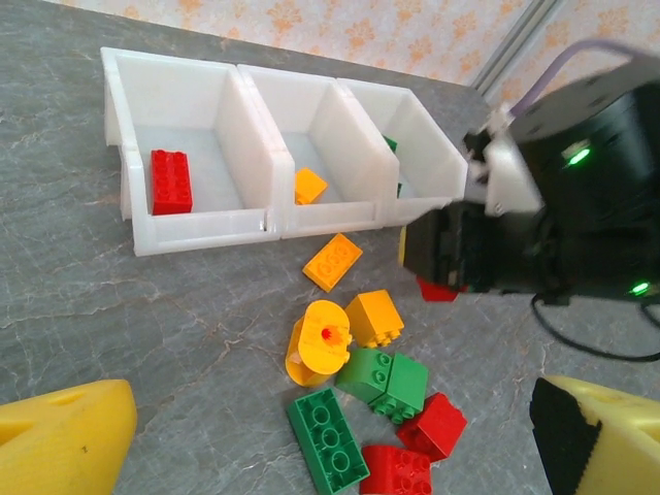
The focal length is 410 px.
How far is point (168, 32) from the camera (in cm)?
53.5
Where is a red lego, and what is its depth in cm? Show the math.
Position in the image: (170, 177)
Opposite edges: (152, 182), (189, 182)
Size in the image = 189 − 152 = 37 px
Real size ≈ 3.1 cm
Depth = focal length × real size ÷ size in the image = 410 × 3.1 ÷ 37 = 34.4 cm
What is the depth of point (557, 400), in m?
0.083
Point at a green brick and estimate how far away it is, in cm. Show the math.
Position in the image: (328, 446)
Opposite edges: (303, 452), (351, 431)
Size in the image = √((351 − 303)² + (452 − 431)²) = 52 px
Real size ≈ 3.6 cm
Depth = focal length × real size ÷ size in the image = 410 × 3.6 ÷ 52 = 28.4 cm
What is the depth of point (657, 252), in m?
0.195
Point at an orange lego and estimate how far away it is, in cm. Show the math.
Position in the image: (331, 263)
Opposite edges: (319, 250), (345, 272)
Size in the image = √((345 − 319)² + (272 − 250)²) = 34 px
Real size ≈ 3.3 cm
Depth = focal length × real size ÷ size in the image = 410 × 3.3 ÷ 34 = 39.8 cm
